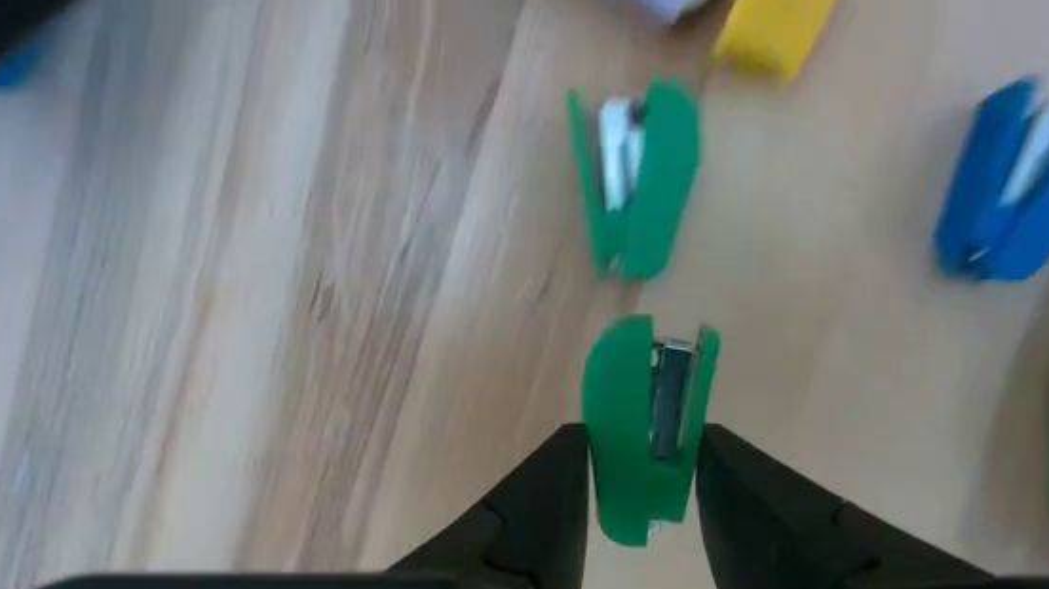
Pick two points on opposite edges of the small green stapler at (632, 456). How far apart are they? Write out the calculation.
Physical size: about 3.4 cm
Opposite edges: (616, 542), (655, 343)
Apparent size = sqrt((655 - 616)^2 + (542 - 343)^2) = 203 px
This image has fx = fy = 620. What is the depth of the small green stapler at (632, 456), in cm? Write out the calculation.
Distance = focal length * physical size / apparent size = 620 * 3.4 / 203 = 10.4 cm
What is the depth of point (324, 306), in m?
0.137
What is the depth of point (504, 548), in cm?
6.3
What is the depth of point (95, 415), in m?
0.139
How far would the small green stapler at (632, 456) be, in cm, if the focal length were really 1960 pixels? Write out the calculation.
Distance = focal length * physical size / apparent size = 1960 * 3.4 / 203 = 32.8 cm
